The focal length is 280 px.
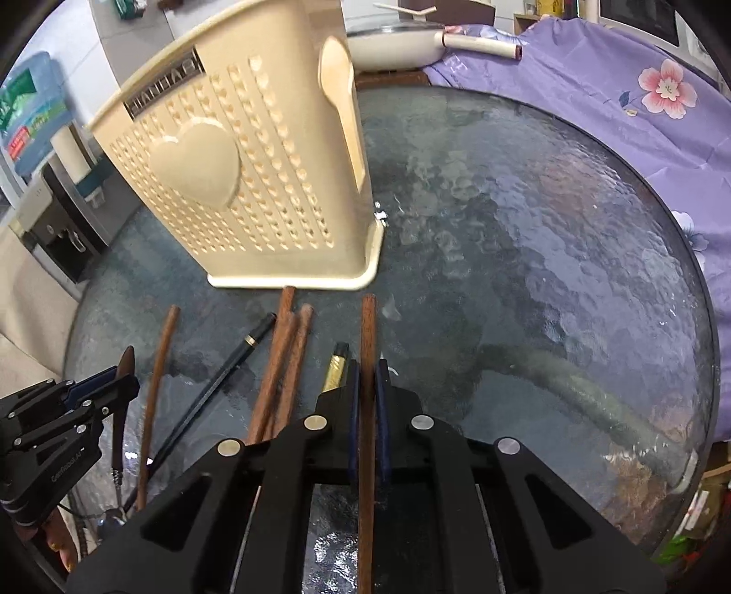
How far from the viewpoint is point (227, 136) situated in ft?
0.298

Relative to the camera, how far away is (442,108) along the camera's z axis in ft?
1.093

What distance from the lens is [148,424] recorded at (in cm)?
13.9

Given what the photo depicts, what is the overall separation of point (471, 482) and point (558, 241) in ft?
0.594

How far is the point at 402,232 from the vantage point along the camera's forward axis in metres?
0.194

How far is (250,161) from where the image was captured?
0.337 ft

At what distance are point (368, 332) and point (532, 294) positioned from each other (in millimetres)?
100

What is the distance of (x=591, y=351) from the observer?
119 mm

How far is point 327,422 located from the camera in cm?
7.4

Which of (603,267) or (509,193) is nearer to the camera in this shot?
(603,267)

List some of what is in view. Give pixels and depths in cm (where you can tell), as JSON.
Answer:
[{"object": "brown chopstick", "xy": [367, 366], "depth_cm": 12.6}, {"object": "purple flowered cloth", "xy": [594, 92]}]

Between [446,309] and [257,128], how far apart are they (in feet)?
0.425

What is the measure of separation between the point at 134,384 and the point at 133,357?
0.078 ft

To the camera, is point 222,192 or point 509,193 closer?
point 222,192

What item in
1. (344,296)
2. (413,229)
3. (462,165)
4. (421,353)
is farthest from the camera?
(462,165)

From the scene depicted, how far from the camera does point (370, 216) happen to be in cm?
17.3

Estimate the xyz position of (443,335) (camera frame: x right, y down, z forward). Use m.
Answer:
(0.042, 0.021, 0.145)

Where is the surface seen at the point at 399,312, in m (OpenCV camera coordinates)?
(0.019, 0.010, 0.158)
